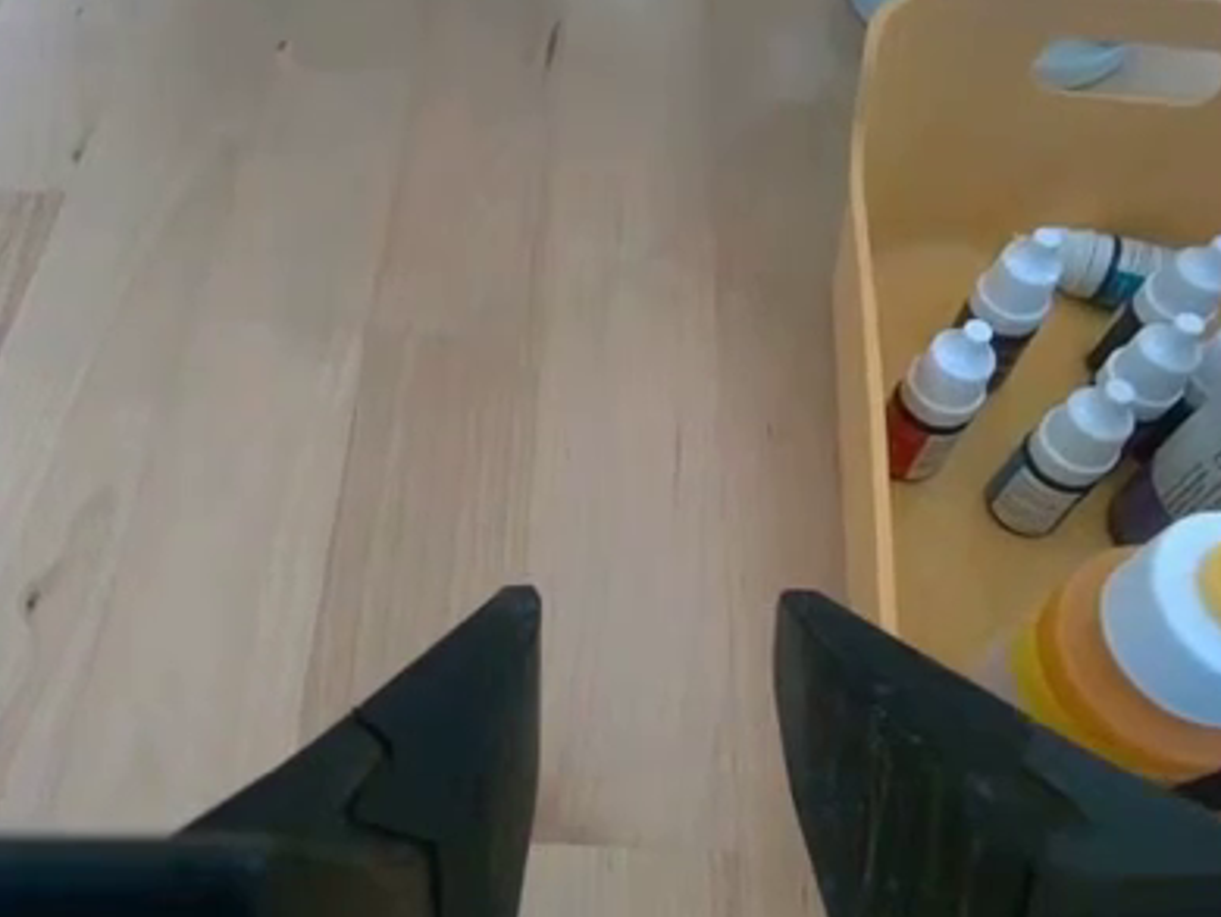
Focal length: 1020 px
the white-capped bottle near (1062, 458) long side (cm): 4.2
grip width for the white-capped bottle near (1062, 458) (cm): 1.7
